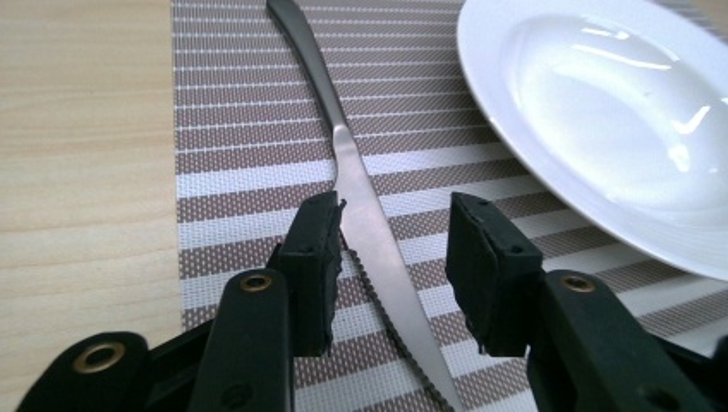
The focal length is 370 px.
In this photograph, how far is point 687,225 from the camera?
16.9cm

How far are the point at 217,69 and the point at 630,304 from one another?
227 mm

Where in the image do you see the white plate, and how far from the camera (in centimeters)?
[601,110], 22.5 centimeters

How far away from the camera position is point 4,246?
0.416 feet

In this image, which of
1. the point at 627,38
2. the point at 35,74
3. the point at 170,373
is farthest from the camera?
the point at 627,38

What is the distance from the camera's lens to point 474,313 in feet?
0.277

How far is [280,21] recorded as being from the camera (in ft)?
0.691

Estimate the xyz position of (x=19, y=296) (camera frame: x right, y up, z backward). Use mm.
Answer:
(-112, -29, -121)

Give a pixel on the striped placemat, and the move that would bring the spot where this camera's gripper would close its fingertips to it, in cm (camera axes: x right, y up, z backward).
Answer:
(239,129), offset (-6.7, 4.3, -5.8)

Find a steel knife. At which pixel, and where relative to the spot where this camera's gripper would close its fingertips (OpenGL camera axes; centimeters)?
(361, 198), offset (-1.1, 1.1, -5.3)

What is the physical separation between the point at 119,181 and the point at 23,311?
54 mm

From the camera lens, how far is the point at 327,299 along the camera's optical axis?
79mm

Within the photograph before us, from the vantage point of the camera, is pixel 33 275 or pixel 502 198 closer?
pixel 33 275

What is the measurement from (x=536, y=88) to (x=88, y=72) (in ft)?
0.771

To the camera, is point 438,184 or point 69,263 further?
point 438,184

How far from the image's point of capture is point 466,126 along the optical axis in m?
0.203

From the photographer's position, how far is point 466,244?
0.292 feet

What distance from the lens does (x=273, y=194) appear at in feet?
0.518

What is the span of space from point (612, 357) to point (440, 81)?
191 millimetres

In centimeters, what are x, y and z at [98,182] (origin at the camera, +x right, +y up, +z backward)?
(-10.4, 0.9, -14.5)
